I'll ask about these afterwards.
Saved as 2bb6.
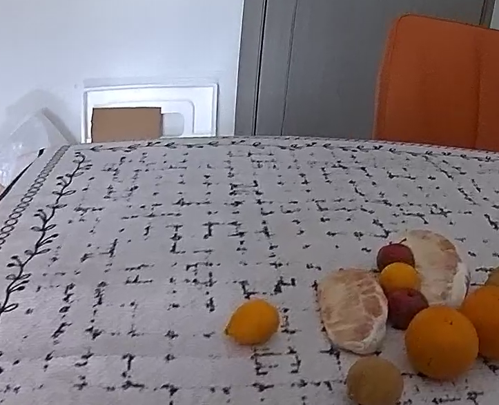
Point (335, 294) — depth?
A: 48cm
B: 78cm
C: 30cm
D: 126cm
C: 30cm
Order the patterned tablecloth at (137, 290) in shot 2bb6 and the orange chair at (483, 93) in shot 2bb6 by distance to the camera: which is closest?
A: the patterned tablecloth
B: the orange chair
A: the patterned tablecloth
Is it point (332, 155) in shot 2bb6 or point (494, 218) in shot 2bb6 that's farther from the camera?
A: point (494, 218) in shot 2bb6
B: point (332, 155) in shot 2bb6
B: point (332, 155) in shot 2bb6
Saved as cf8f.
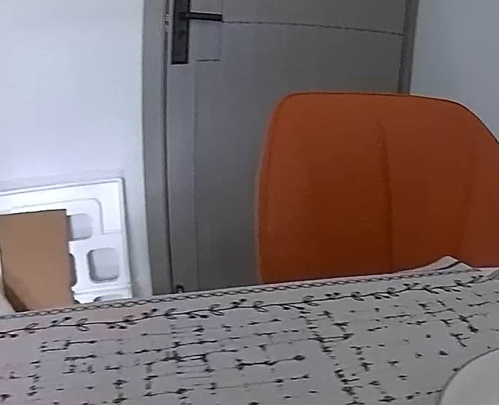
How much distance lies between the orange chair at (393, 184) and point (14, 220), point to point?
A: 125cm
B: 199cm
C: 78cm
A: 125cm
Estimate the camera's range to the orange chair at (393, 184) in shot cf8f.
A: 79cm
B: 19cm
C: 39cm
A: 79cm
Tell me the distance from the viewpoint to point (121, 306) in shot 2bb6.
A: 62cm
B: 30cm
B: 30cm
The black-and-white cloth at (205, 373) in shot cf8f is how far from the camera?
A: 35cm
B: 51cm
A: 35cm
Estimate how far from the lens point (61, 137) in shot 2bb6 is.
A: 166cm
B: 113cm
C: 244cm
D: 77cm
A: 166cm
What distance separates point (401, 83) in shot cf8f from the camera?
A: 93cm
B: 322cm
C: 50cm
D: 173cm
D: 173cm
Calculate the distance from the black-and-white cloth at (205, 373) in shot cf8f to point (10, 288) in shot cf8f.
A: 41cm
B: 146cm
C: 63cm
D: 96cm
B: 146cm
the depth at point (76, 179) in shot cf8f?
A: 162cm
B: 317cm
A: 162cm
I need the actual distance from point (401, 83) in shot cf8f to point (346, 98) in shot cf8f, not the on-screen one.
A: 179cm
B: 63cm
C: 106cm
C: 106cm
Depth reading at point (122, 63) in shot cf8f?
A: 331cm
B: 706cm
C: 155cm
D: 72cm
C: 155cm
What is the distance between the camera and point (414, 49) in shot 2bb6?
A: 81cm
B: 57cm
A: 81cm
